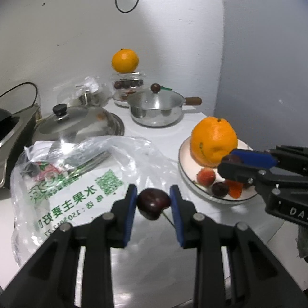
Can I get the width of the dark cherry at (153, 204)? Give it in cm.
2 centimeters
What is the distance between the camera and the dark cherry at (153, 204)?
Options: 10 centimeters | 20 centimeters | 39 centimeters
10 centimeters
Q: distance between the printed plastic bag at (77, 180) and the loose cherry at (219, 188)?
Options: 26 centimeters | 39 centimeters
26 centimeters
